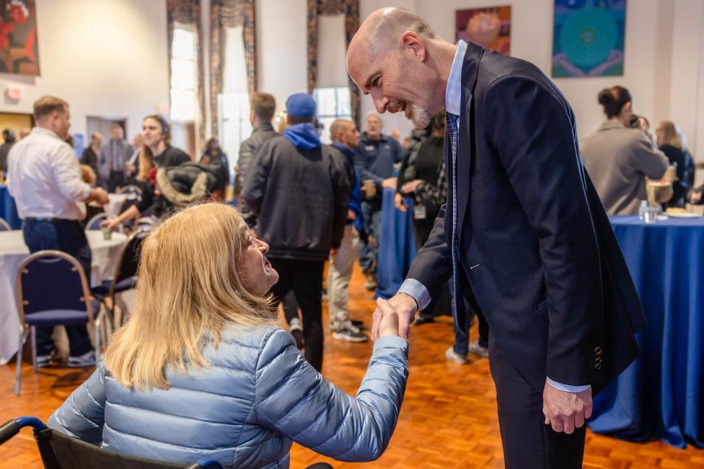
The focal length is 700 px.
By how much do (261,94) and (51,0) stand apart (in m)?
9.83

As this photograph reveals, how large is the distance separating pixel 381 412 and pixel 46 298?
126 inches

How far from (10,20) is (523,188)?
41.5 ft

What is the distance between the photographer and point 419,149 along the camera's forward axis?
4730mm

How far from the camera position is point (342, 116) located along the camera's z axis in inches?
560

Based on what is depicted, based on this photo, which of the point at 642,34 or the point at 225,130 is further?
the point at 225,130

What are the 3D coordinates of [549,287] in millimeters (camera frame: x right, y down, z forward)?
(362, 97, 1277)

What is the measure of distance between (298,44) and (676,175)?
925 centimetres

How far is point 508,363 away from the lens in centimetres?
144

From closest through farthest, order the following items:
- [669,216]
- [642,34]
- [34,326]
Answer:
1. [669,216]
2. [34,326]
3. [642,34]

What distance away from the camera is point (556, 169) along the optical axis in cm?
123

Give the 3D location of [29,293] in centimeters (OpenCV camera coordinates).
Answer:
(-182, 33, 393)

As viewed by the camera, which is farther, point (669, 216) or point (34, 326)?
point (34, 326)

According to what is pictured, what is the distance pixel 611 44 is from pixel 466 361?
29.9ft

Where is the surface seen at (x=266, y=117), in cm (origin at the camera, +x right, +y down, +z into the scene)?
(-58, -79, 473)

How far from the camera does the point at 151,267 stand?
132 centimetres

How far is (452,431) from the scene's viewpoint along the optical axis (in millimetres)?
3275

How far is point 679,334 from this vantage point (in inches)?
120

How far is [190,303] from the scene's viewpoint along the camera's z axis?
128 centimetres

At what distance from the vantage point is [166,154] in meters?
4.77

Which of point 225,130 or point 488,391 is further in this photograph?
point 225,130

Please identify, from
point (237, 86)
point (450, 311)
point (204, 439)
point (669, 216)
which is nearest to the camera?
point (204, 439)

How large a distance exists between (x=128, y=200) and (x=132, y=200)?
3.7 inches
